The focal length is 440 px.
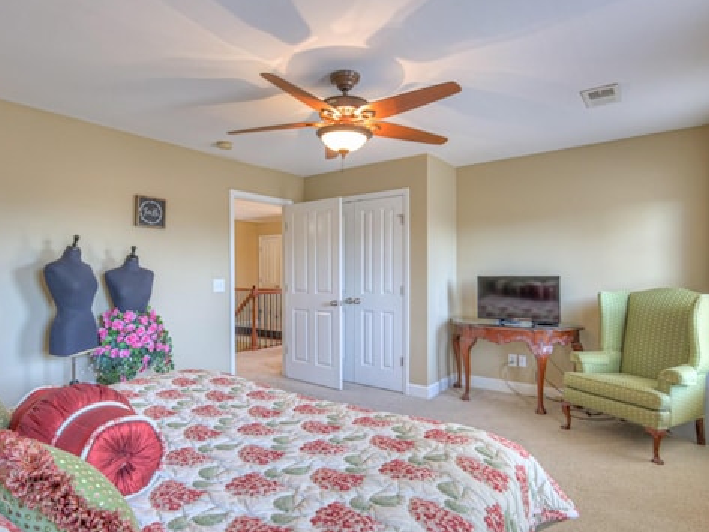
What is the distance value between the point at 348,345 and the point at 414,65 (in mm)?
3169

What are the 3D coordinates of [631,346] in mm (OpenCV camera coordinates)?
(2177, 647, 3696)

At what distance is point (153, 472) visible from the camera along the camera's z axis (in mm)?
1272

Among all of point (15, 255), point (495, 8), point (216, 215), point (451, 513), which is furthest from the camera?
point (216, 215)

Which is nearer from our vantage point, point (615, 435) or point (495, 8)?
point (495, 8)

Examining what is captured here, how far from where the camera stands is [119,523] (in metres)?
0.85

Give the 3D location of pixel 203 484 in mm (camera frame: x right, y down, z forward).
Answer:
(-446, 642, 1249)

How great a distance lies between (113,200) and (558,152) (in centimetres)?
395

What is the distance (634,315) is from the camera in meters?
3.75

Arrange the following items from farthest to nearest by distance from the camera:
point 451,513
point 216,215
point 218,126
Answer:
point 216,215
point 218,126
point 451,513

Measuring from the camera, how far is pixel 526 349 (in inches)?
177

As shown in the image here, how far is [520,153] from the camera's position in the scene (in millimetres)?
4430

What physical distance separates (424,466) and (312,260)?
3.51m

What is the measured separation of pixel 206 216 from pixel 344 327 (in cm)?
191

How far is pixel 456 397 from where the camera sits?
435 cm

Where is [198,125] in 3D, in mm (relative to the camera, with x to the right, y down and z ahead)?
(-1192, -1067, 3304)

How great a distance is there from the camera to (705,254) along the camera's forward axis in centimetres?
377

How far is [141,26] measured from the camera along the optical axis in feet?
6.53

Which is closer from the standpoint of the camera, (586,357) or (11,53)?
(11,53)

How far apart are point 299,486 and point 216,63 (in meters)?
2.13

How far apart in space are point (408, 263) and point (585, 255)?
1580 mm

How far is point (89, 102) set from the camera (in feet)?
9.26

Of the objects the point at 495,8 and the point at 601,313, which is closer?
the point at 495,8
